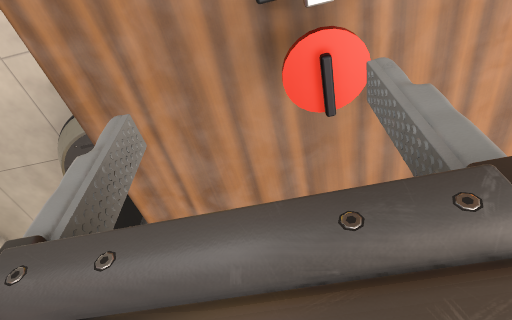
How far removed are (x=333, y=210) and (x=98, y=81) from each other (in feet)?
1.206

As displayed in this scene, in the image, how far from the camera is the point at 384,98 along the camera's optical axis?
0.403 feet

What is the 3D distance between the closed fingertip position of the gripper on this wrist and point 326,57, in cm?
14.8

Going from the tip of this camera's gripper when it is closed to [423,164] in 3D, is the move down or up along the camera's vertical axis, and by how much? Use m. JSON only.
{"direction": "down", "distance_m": 0.027}

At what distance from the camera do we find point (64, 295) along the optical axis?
0.201ft

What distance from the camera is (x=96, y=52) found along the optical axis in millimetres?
338

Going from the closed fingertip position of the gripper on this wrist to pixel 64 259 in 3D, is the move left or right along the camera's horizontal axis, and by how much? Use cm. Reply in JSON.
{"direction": "left", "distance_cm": 3.7}

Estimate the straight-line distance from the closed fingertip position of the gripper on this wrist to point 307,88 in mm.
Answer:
161

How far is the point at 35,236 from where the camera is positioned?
91 mm

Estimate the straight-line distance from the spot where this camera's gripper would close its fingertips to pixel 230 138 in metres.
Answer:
0.264

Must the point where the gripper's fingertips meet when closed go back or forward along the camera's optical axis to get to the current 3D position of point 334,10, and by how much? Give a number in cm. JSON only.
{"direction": "forward", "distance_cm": 16.7}

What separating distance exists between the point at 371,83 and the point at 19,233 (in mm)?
2118

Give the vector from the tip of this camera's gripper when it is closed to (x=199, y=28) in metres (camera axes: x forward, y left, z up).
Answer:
(0.175, 0.054, 0.110)

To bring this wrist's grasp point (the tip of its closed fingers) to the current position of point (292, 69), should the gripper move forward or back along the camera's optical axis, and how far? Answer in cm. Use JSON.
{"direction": "forward", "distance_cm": 13.4}

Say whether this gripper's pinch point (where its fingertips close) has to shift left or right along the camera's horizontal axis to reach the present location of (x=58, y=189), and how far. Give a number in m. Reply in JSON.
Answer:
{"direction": "left", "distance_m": 0.067}

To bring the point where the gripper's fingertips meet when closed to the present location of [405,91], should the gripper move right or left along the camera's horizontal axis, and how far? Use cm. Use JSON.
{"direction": "right", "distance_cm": 5.6}

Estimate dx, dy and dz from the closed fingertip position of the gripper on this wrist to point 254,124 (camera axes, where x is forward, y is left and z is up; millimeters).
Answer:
(250, -2, 20)

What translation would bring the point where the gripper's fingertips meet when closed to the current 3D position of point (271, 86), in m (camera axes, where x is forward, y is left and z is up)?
(0.218, -0.022, 0.060)

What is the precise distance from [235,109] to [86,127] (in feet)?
0.619

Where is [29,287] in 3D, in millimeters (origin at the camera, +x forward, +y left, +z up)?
(65, 46, -26)
